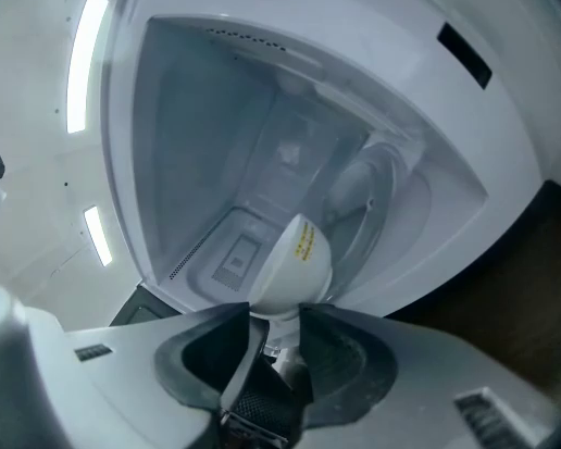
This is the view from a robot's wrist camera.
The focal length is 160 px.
**Seen from the camera, which is farther off, the surface at 406,208 or the surface at 262,241?**
surface at 262,241

**Pick the nearer of the surface at 234,239 and the surface at 234,73.**
surface at 234,73

**distance camera the surface at 291,199
(in cm) Digits only.**
38.0

